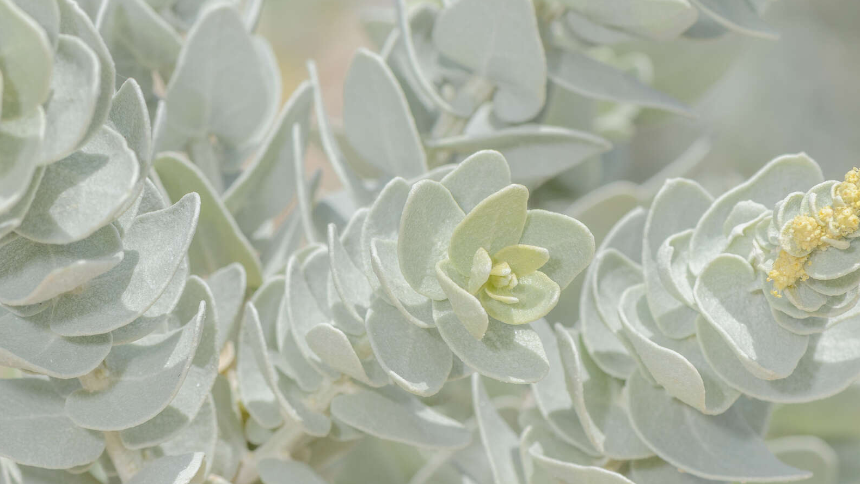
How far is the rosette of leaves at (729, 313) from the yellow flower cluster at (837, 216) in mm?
22
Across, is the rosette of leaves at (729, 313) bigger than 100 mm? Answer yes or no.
No
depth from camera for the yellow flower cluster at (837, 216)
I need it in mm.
210
